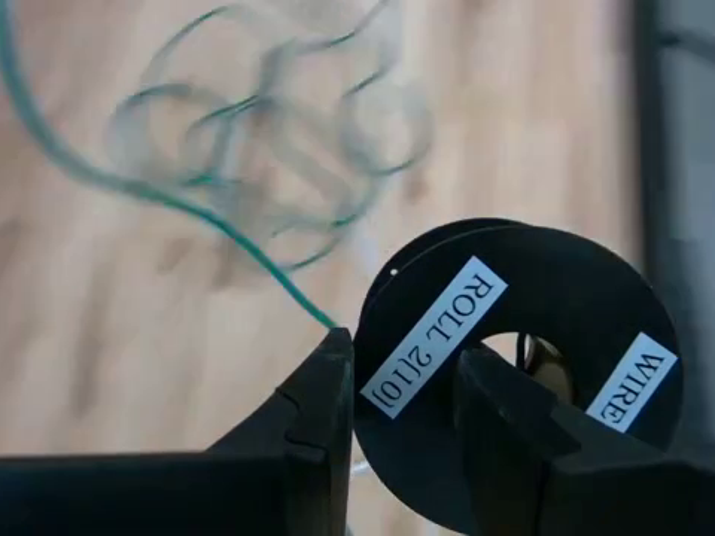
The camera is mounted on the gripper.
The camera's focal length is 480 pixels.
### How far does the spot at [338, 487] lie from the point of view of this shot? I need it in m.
0.071

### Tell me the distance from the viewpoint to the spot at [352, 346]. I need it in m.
0.096

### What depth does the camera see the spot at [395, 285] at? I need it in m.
0.104

